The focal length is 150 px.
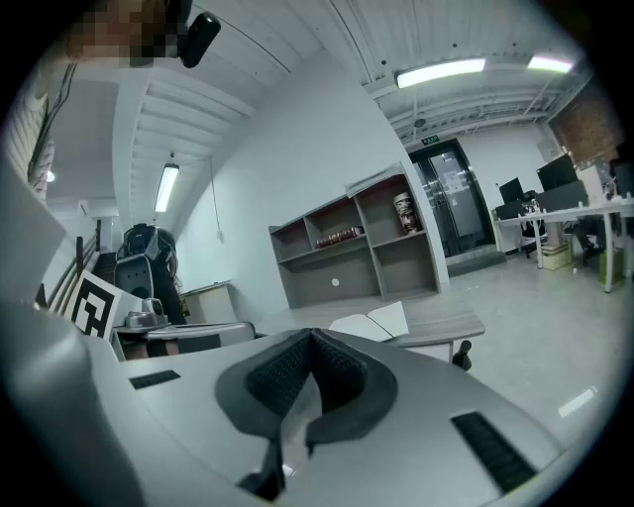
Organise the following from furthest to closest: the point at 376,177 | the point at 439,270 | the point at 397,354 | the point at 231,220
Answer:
the point at 231,220
the point at 439,270
the point at 376,177
the point at 397,354

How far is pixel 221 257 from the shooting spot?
1638mm

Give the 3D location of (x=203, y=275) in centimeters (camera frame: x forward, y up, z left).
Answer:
(200.2, -31.0, 173.3)

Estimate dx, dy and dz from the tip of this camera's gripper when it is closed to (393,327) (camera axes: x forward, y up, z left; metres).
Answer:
(0.268, -0.151, -0.231)

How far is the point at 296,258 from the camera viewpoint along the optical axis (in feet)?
3.157

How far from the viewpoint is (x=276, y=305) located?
4.005 feet

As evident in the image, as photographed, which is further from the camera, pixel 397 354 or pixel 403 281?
pixel 403 281

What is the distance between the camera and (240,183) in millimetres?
1338

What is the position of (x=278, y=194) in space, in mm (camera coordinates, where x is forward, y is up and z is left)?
(1088, 472, 280)

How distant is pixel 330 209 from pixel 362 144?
0.447m

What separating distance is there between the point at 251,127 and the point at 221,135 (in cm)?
64.4

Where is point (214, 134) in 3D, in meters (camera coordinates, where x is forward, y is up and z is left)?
(1.395, 1.577, 1.303)

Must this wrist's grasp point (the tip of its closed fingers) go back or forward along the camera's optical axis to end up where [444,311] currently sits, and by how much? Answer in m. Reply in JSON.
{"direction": "forward", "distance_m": 0.279}

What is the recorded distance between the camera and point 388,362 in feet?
0.199

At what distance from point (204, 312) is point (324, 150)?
1.607 metres

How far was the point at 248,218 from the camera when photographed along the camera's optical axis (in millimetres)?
1304

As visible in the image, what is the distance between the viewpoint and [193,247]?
2.151 meters

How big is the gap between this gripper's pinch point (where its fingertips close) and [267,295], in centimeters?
126.7

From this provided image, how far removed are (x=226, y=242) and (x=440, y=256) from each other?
187.6 cm

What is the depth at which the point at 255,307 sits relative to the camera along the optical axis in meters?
1.387

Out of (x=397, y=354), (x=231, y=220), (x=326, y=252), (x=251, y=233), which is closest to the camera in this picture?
(x=397, y=354)

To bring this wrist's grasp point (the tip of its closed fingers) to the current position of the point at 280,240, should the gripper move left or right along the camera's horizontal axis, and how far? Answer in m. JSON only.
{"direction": "left", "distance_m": 0.241}

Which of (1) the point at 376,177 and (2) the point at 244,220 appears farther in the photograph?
(2) the point at 244,220

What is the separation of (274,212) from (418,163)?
3352mm

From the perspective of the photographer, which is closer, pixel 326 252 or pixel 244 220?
pixel 326 252

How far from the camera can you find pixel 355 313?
63.4 centimetres

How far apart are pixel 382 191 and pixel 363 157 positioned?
24.2 cm
